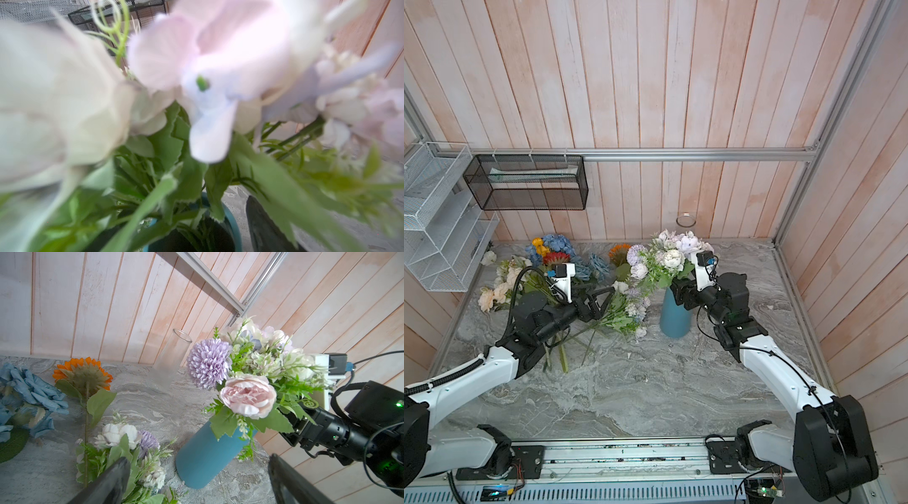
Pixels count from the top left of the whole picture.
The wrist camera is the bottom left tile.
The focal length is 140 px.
<question>Is the vase seen at (203, 461) located on the left relative to the gripper in this image?</question>
<answer>no</answer>
<question>Along the approach vector, what's the offset from the TCP to the vase seen at (203, 461)?</question>
<answer>The vase seen at (203, 461): 0.130 metres.</answer>
